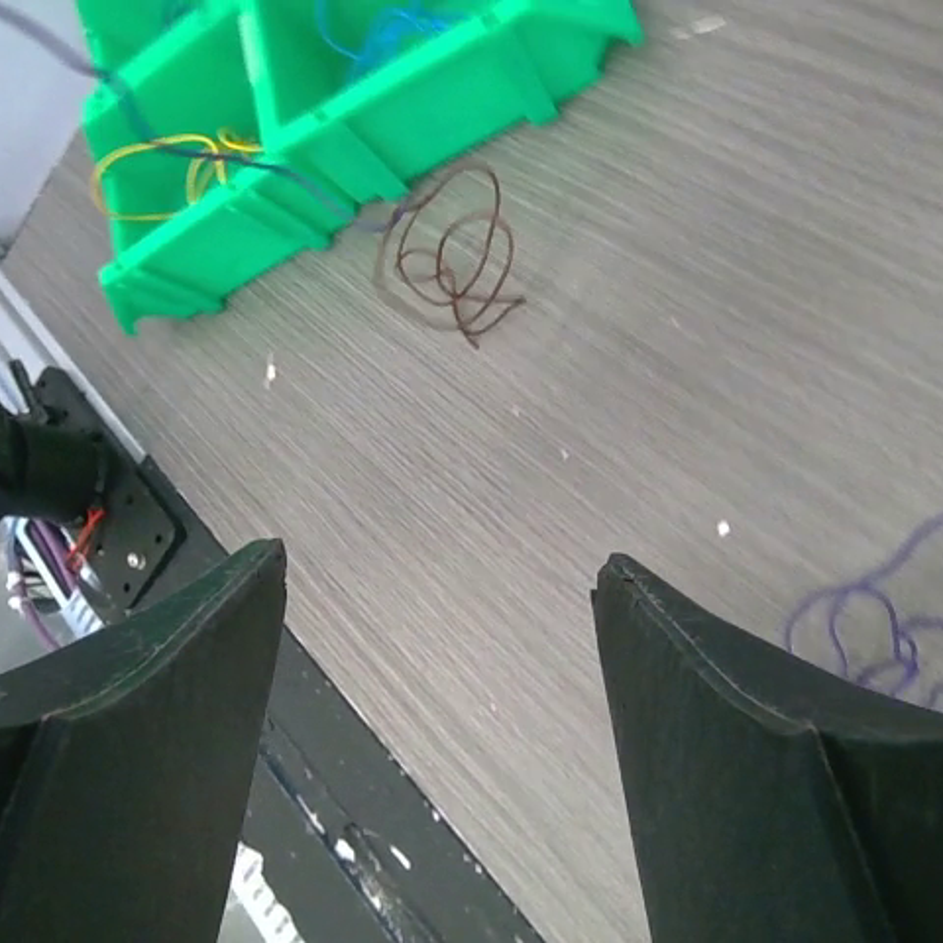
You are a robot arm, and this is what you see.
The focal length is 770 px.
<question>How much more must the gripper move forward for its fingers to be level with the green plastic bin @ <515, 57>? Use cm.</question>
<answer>28.4</answer>
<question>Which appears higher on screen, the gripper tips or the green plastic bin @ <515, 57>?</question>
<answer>the green plastic bin @ <515, 57></answer>
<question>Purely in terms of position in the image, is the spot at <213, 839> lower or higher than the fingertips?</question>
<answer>lower</answer>
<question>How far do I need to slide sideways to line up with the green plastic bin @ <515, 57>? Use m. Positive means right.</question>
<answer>0.031</answer>
